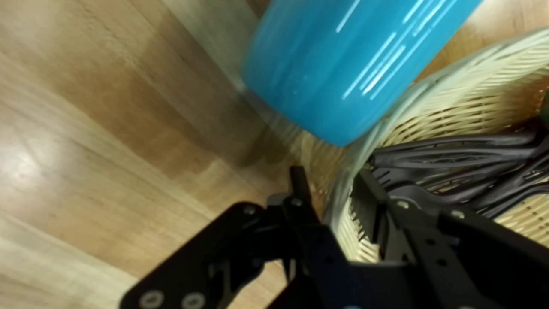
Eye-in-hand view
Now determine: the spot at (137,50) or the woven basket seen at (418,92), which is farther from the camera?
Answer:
The woven basket seen at (418,92).
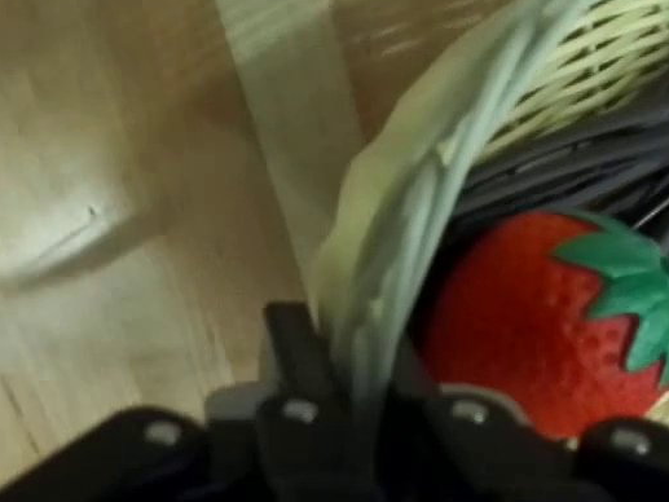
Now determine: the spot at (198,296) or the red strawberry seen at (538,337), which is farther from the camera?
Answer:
The spot at (198,296).
